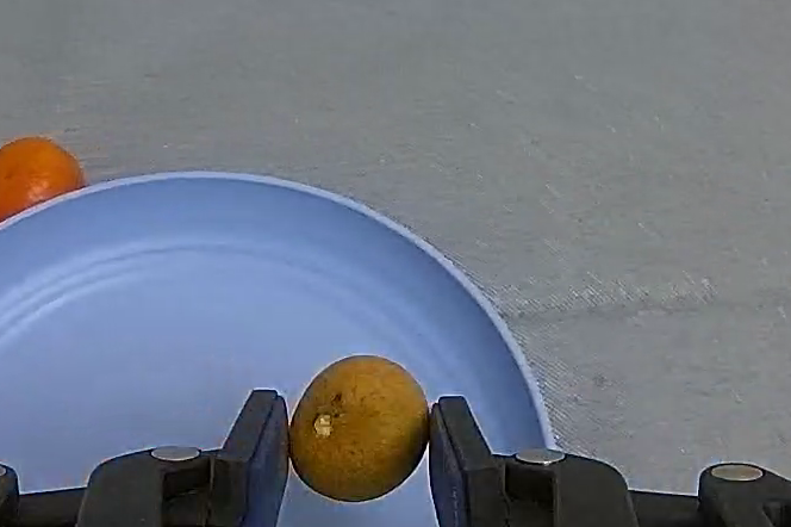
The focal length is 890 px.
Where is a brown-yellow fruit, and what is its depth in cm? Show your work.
Pixel: (360, 428)
Opposite edges: (359, 355), (359, 502)
Apparent size = 502 - 355 = 147 px
Physical size ≈ 2.3 cm
Distance from the camera = focal length × physical size / apparent size = 890 × 2.3 / 147 = 13.9 cm
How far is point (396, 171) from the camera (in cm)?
29.8
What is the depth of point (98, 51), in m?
0.344
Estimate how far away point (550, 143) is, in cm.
30.3
